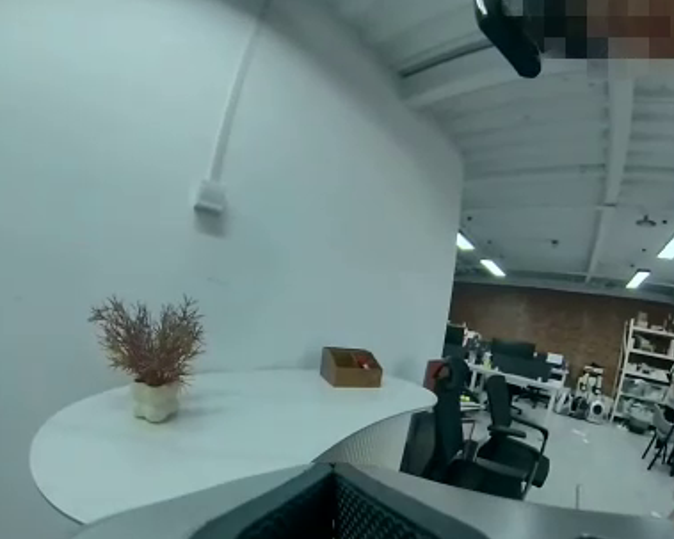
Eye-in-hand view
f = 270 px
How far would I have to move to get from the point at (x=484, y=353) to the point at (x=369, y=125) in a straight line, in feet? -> 11.7 feet.
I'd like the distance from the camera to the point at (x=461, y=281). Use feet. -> 19.0 feet.
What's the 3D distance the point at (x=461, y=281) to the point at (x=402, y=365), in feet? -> 15.5 feet.
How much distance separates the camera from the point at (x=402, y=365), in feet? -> 5.6 feet.
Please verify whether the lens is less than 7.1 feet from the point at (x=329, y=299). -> Yes.
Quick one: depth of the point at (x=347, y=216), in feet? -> 4.3 feet.
